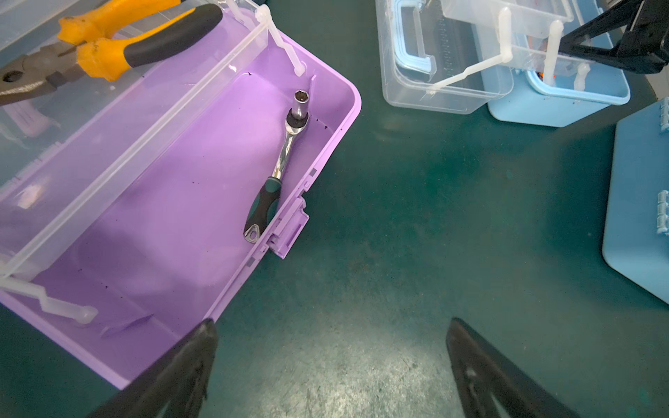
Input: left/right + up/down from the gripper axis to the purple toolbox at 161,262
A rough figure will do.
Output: It's 16cm to the left and 5cm down in the gripper's frame.
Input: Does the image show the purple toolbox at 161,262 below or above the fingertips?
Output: The purple toolbox at 161,262 appears above the fingertips in the image.
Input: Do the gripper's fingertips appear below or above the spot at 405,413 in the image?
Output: In the image, the gripper's fingertips are above the spot at 405,413.
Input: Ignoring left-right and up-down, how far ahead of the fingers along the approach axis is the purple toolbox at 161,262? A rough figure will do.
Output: 11cm or so.
